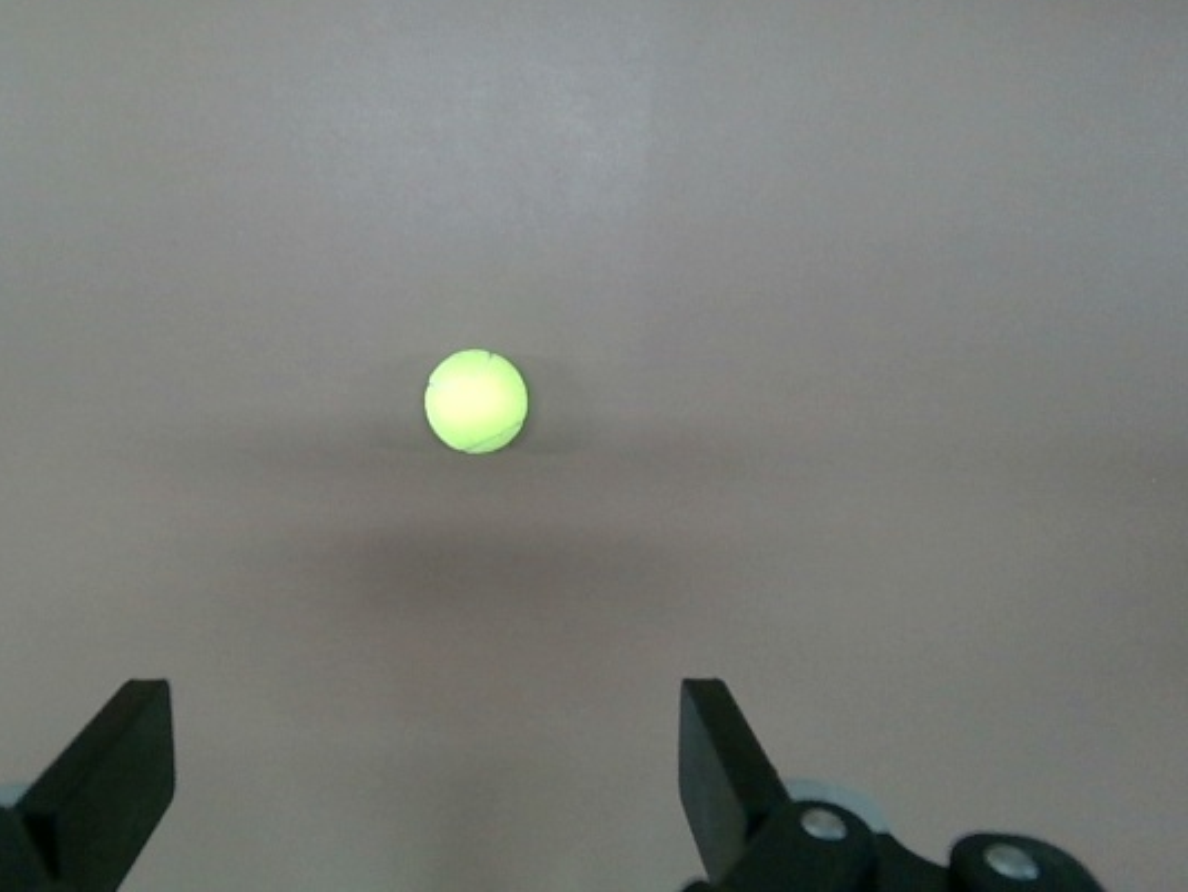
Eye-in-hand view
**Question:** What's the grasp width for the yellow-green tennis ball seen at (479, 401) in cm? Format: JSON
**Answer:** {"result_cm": 6.3}

